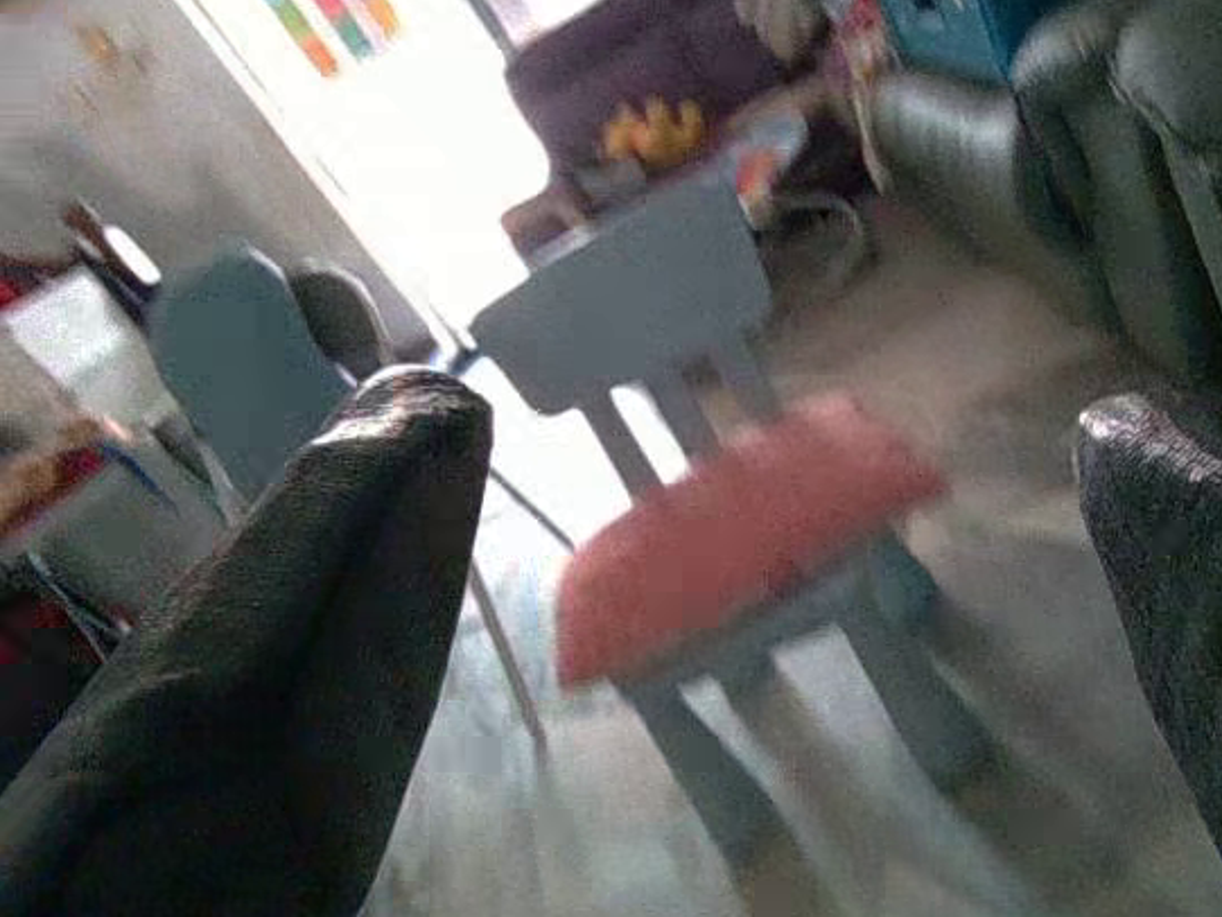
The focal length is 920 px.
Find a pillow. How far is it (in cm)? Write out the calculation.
Location: (742, 536)
Edges: (557, 643), (896, 431)
Size in the image = √((896 - 557)² + (643 - 431)²) = 400 px
Actual size ≈ 40.5 cm
Distance = focal length · actual size / size in the image = 920 · 40.5 / 400 = 93.2 cm
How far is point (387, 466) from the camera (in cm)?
7.6
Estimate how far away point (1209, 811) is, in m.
0.08
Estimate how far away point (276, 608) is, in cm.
6.0
